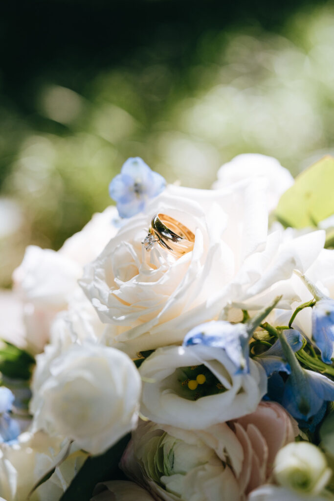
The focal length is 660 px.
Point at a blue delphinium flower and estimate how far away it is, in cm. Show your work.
Pixel: (229, 336)
Edges: (183, 346), (275, 306)
Apparent size = √((275 − 183)² + (346 − 306)²) = 100 px
Actual size ≈ 3.7 cm
Distance from the camera = focal length × actual size ÷ apparent size = 660 × 3.7 ÷ 100 = 24.4 cm
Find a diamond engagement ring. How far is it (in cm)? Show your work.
Pixel: (169, 235)
Edges: (149, 228), (193, 244)
Apparent size = √((193 − 149)² + (244 − 228)²) = 47 px
Actual size ≈ 2.0 cm
Distance from the camera = focal length × actual size ÷ apparent size = 660 × 2.0 ÷ 47 = 28.1 cm
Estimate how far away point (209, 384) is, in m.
0.271
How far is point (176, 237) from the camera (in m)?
0.284
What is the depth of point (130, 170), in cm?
32.8
